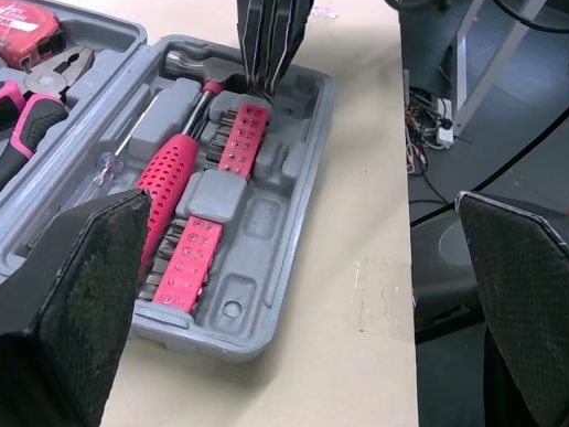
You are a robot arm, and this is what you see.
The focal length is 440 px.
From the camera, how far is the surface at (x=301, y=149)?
25.4 cm
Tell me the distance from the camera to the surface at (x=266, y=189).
23.3 cm
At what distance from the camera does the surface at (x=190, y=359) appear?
17.3 cm
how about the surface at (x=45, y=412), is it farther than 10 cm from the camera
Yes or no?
no
